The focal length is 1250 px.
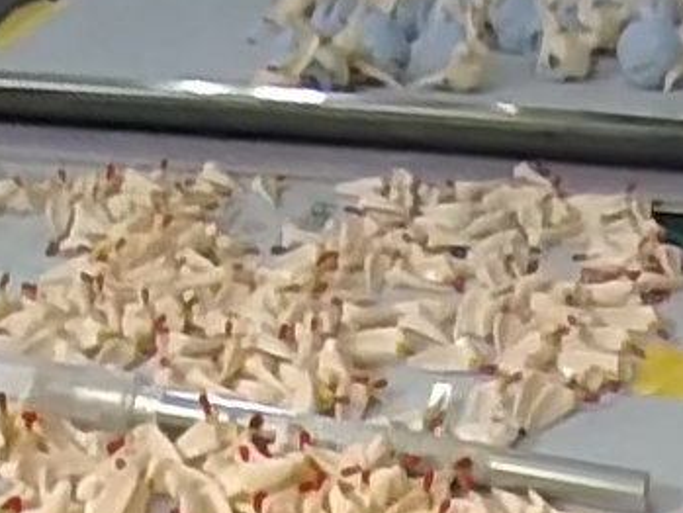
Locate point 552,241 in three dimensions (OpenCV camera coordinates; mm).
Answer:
(57, -4, 333)

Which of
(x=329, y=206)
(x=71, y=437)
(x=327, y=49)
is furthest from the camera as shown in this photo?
(x=327, y=49)

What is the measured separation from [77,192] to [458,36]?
14.8 centimetres

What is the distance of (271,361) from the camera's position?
27.6 cm

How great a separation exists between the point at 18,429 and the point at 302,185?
0.153 m

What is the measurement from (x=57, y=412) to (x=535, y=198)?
153 millimetres

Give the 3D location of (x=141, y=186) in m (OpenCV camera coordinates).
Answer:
(-0.056, -0.020, 0.361)

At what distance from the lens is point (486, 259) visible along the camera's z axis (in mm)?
318

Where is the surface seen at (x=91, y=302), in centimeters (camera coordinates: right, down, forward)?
(-5.8, 1.1, 29.8)

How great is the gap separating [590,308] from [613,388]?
33 millimetres

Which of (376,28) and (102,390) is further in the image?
(376,28)

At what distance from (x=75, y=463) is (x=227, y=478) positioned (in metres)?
0.031

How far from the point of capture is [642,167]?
1.234 ft

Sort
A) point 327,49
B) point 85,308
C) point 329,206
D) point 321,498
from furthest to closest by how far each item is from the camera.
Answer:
point 327,49
point 329,206
point 85,308
point 321,498

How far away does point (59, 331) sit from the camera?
28.7cm

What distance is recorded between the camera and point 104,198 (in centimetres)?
36.2

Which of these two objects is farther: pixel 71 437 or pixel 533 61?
pixel 533 61

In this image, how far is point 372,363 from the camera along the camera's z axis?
279mm

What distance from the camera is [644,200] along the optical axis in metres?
0.352

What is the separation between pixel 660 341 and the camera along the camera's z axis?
284mm

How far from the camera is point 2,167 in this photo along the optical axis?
1.315 feet

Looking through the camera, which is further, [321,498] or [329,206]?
[329,206]

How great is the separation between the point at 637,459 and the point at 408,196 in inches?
5.27
